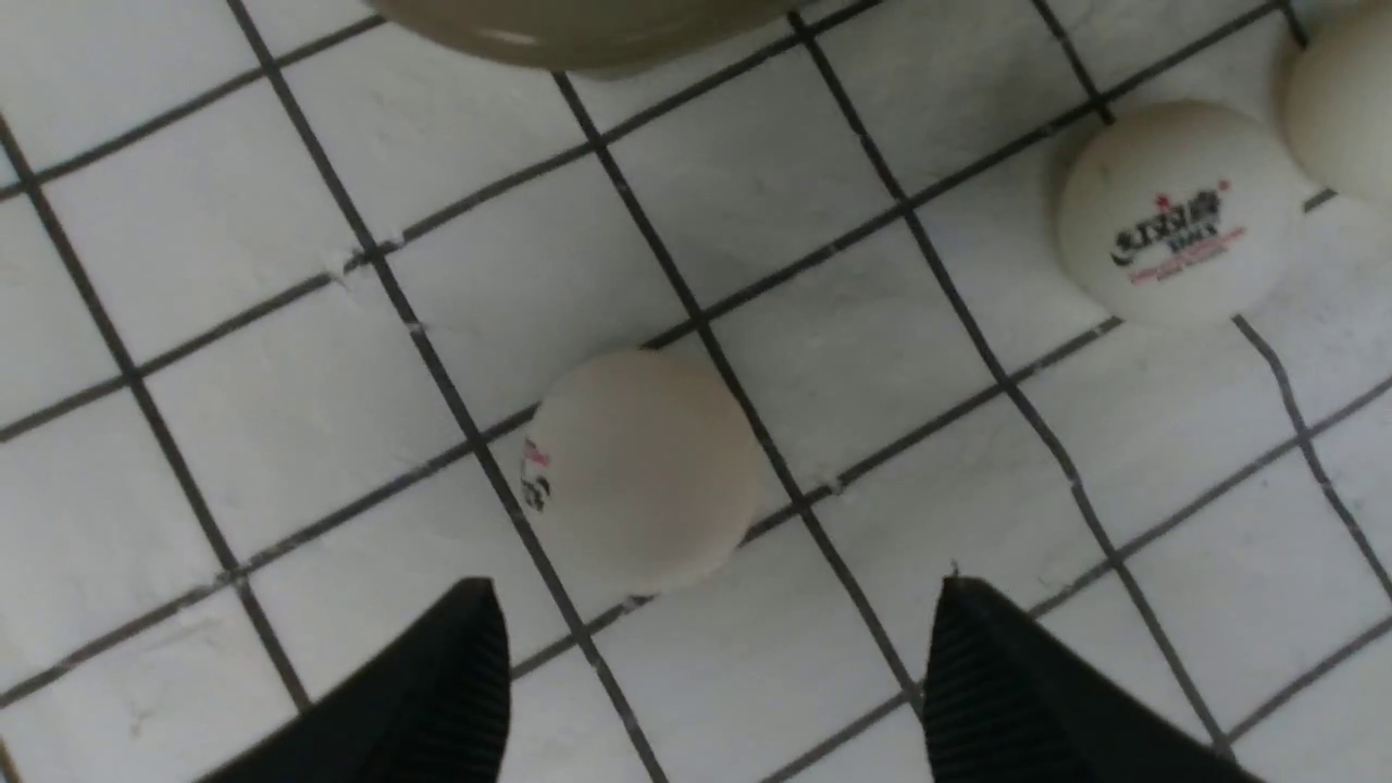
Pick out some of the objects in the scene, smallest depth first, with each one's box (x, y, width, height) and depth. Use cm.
- white ping pong ball: [522, 350, 240, 245], 15.1 cm
- white ping pong ball: [1058, 102, 243, 225], 16.4 cm
- white ping pong ball: [1285, 0, 107, 210], 18.6 cm

